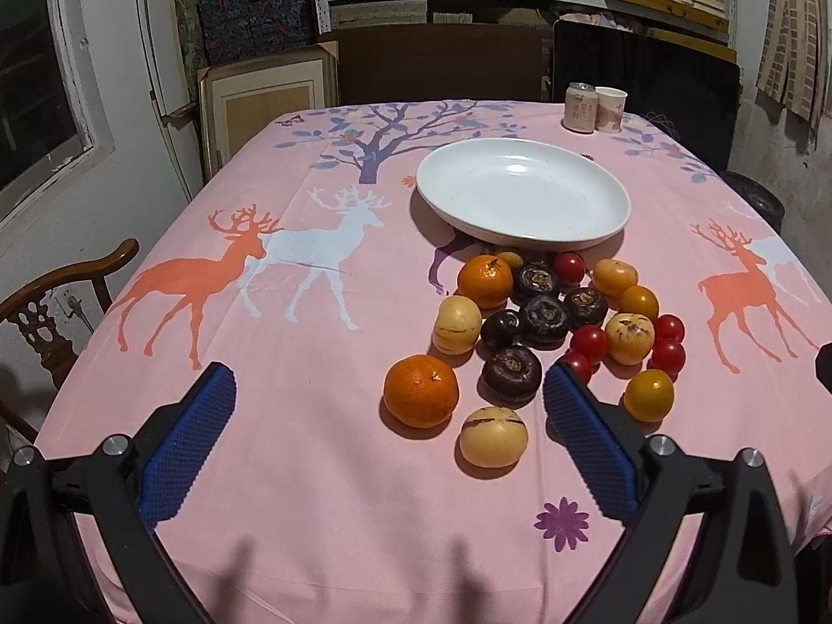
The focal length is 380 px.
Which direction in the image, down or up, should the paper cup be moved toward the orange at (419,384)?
down
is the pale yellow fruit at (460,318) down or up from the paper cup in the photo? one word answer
down
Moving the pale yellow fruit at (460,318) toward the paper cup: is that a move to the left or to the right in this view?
right
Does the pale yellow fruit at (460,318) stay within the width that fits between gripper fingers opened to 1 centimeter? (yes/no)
no
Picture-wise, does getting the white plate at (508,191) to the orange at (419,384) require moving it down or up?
down
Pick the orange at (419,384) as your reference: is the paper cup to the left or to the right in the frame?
right
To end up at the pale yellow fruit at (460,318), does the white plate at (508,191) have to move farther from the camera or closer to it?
closer
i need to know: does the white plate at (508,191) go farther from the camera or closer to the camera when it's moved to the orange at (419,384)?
closer
